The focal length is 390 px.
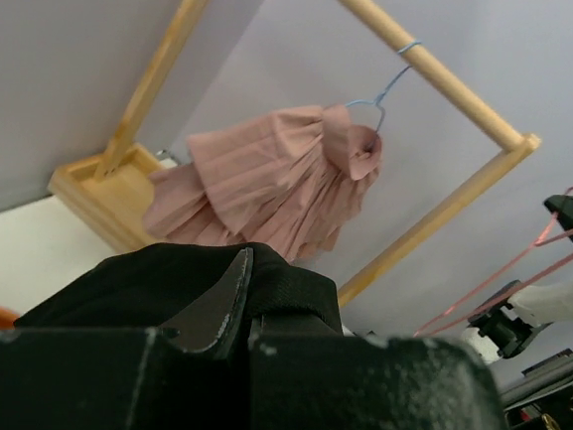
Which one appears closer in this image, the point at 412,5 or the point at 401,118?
the point at 412,5

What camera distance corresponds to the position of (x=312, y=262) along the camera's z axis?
3.428ft

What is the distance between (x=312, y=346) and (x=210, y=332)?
0.04 m

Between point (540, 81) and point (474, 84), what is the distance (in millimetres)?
113

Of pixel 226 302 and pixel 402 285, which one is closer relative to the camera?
pixel 226 302

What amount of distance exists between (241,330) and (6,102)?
0.59 m

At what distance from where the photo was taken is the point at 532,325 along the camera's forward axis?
2.359 ft

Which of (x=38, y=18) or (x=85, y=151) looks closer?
(x=38, y=18)

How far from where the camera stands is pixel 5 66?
461 millimetres

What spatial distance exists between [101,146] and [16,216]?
21.7 cm

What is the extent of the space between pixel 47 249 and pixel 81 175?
0.591 ft

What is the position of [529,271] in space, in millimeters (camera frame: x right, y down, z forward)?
(534, 125, 870)

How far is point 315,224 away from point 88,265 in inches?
16.09

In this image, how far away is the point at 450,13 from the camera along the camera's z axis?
75.5 centimetres

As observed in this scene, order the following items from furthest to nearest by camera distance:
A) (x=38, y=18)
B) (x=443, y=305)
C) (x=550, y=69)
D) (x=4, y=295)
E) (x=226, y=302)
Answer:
1. (x=443, y=305)
2. (x=550, y=69)
3. (x=4, y=295)
4. (x=38, y=18)
5. (x=226, y=302)

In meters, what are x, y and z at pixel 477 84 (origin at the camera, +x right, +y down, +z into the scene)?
(0.378, -0.258, 0.783)

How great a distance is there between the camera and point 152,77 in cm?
66.5

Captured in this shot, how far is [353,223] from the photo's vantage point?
0.97 metres

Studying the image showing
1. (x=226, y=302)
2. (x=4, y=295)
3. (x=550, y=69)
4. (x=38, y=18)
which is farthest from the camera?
(x=550, y=69)

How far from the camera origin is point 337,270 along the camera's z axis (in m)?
1.03

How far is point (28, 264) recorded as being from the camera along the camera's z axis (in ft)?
1.92

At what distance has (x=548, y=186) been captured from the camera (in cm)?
80.2

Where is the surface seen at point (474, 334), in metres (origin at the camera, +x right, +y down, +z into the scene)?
(0.354, 0.225, 0.746)
